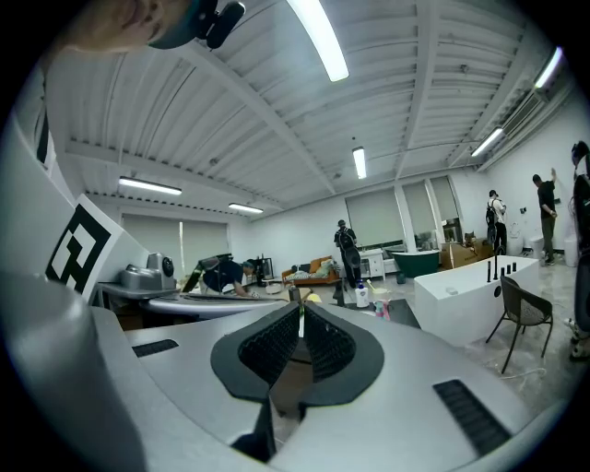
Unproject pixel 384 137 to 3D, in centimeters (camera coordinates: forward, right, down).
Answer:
(201.1, 154.4, -177.8)

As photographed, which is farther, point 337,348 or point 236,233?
point 236,233

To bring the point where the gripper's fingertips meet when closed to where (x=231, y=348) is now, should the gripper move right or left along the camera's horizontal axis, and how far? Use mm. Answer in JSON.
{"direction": "left", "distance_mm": 27}

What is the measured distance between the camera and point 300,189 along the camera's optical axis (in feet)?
12.825

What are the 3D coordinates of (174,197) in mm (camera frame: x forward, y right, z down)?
(2854, -3280, -975)

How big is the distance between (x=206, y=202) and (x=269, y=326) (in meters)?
4.606

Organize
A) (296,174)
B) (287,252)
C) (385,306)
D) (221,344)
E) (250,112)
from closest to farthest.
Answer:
(221,344) → (385,306) → (250,112) → (296,174) → (287,252)

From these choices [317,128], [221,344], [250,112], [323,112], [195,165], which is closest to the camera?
[221,344]

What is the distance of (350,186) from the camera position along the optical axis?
12.954 ft

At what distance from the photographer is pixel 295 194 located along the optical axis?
13.869 feet

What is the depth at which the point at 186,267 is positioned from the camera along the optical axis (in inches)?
138.63

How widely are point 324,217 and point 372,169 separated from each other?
6.623 ft

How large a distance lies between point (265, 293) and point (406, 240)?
430.2 cm

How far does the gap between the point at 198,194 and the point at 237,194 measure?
1058 mm

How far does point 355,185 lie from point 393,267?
2564 mm

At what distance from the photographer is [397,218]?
11.815 feet

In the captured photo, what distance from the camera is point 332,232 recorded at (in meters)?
4.336

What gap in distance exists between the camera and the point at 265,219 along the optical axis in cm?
539.3

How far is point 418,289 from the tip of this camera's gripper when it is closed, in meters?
1.823

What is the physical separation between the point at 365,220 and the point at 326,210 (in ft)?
4.142

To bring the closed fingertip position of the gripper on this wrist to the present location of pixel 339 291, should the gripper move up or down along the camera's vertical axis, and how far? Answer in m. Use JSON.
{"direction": "down", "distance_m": 0.288}

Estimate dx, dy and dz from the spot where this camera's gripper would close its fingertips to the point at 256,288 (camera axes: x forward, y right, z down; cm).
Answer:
(435.4, -147.3, 175.6)

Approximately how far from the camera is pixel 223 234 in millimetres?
4815

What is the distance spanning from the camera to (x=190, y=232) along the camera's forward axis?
380.4cm

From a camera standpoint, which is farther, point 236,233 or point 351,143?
point 236,233

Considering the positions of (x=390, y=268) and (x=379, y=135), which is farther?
(x=390, y=268)

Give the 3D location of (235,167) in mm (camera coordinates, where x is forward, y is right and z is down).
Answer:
(2403, -1252, -1312)
